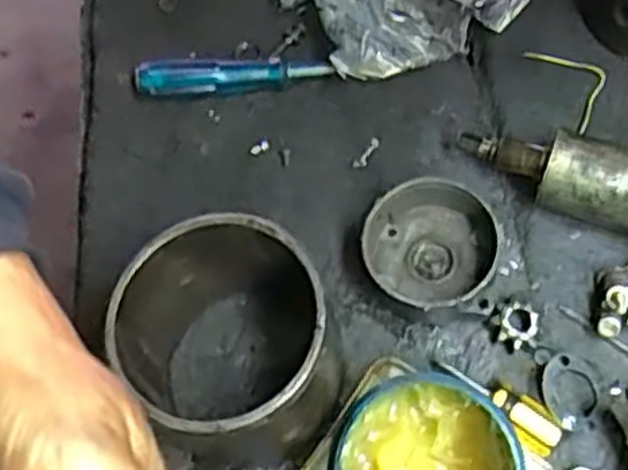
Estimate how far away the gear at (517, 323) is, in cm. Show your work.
Edge pixels: (514, 300), (514, 352)
True size ≈ 3.1 cm
Size in pixels = 352 - 300 = 52 px
Focal length ≈ 820 px
Depth = focal length * true size / size in pixels = 820 * 3.1 / 52 = 48.9 cm
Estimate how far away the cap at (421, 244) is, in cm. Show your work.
Edge pixels: (359, 244), (499, 244)
True size ≈ 8.6 cm
Size in pixels = 499 - 359 = 140 px
Depth = focal length * true size / size in pixels = 820 * 8.6 / 140 = 50.4 cm
